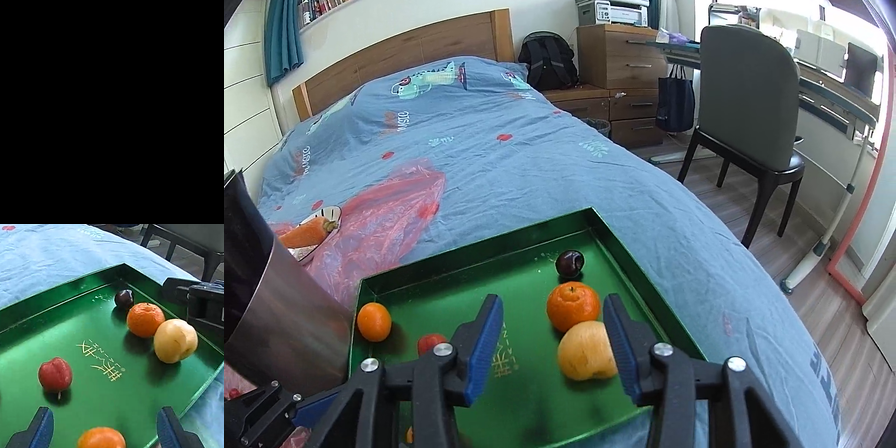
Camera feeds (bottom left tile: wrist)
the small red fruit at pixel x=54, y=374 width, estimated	32 mm
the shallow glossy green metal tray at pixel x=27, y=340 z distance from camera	262 mm
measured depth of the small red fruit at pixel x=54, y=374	205 mm
